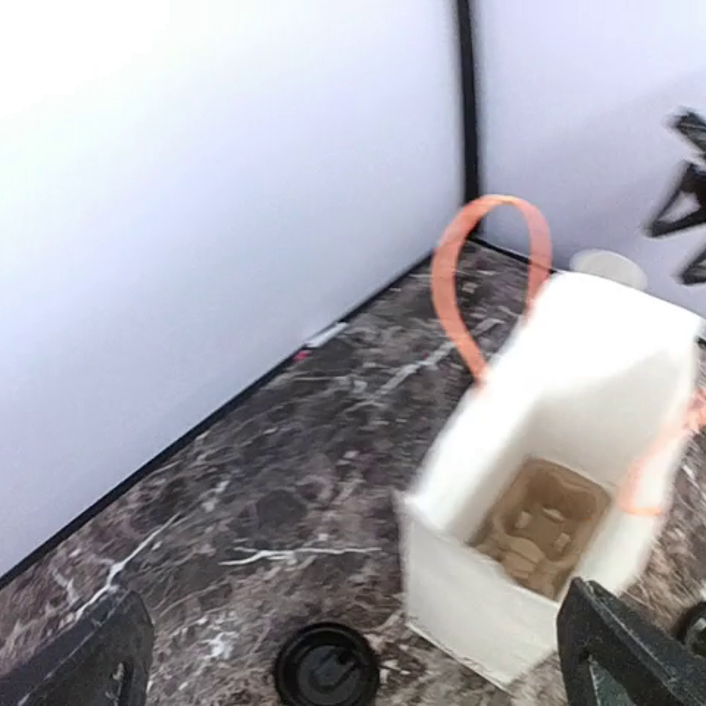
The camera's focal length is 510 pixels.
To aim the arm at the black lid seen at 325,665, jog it 2 cm left and 31 cm down.
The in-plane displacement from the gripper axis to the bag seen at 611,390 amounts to 21 cm right and 9 cm down.
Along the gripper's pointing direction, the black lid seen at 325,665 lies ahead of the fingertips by 18 cm.
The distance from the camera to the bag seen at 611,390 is 36 cm.
